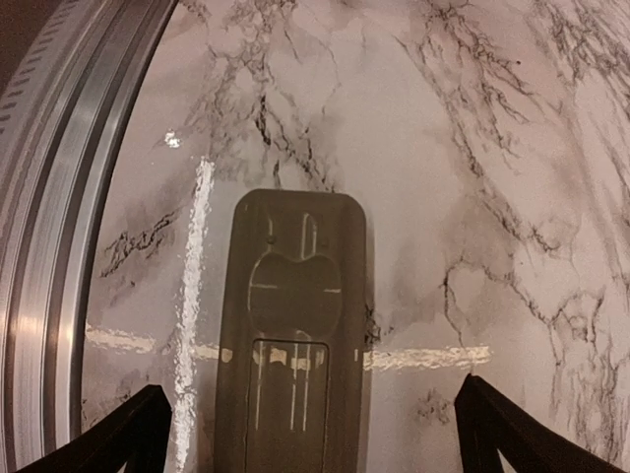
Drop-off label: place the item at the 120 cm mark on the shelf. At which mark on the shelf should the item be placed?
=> The item should be placed at the 120 cm mark.
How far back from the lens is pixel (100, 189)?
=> about 14.2 centimetres
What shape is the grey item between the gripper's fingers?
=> It is a long rectangle with rounded corners.
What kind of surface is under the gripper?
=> A shiny, marble-patterned surface
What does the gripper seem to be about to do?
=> Pick up the grey object
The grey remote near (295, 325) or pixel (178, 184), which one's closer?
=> the grey remote near (295, 325)
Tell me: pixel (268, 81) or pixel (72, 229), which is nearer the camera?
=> pixel (72, 229)
